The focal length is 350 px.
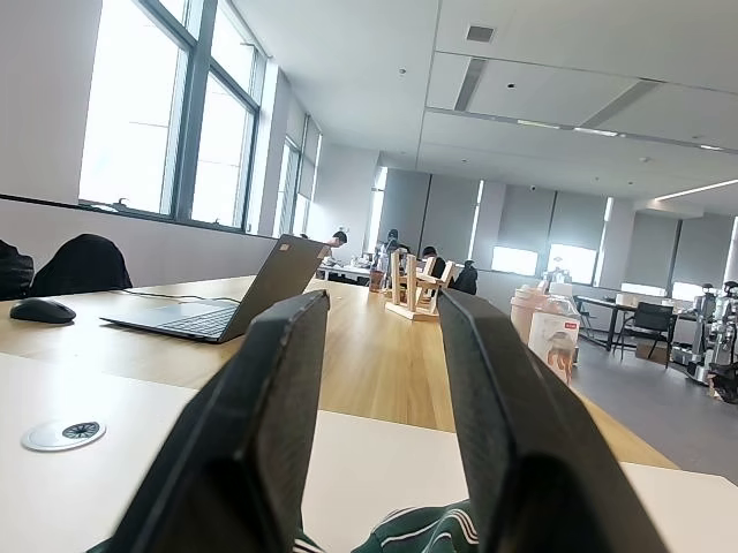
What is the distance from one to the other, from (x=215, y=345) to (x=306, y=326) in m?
0.577

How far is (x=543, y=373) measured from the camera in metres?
0.063

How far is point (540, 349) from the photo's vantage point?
0.604 metres

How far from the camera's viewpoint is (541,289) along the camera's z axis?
0.634m

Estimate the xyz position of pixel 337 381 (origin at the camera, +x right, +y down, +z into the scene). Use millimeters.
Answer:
(-49, 128, 511)

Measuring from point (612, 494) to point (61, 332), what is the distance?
70.8cm

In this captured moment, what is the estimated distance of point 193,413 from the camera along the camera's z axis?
0.061m

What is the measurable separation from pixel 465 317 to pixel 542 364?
1.7cm

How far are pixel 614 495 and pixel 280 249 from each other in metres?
0.664

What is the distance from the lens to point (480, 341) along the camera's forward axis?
67 mm

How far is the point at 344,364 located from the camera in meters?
0.623

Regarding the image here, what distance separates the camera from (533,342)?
0.610m

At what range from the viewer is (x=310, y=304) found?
0.268 ft

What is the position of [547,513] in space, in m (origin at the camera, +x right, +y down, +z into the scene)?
(0.027, 0.034, 0.054)

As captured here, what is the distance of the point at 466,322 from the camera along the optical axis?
7.3 cm

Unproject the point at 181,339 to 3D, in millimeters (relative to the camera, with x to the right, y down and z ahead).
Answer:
(-318, 75, 591)
